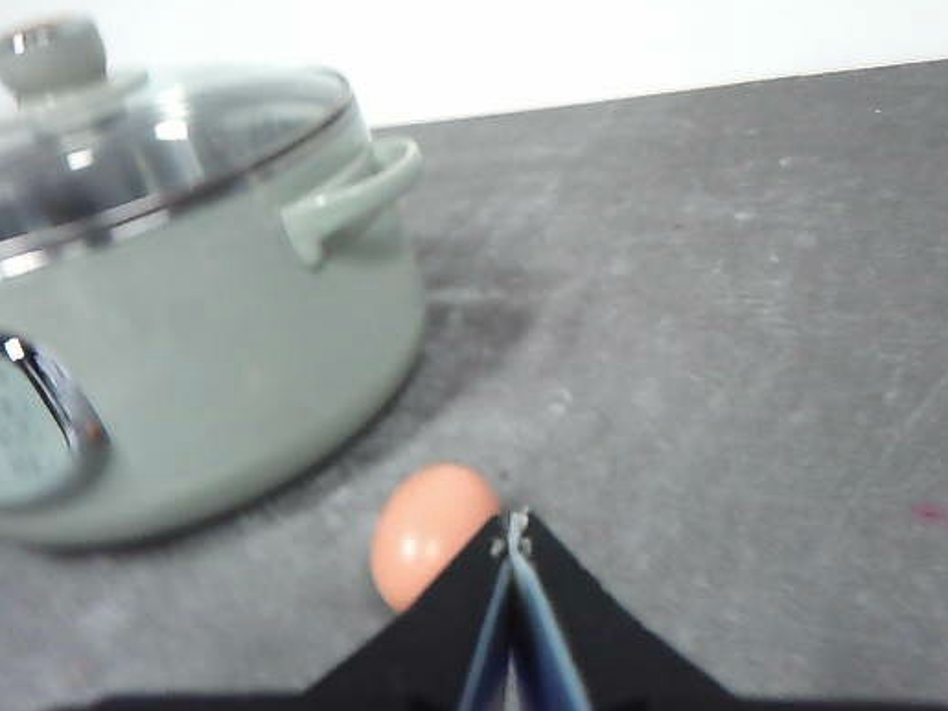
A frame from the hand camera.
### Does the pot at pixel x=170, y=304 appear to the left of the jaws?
Yes

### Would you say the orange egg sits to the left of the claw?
Yes

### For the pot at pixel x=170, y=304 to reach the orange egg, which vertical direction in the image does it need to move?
Down

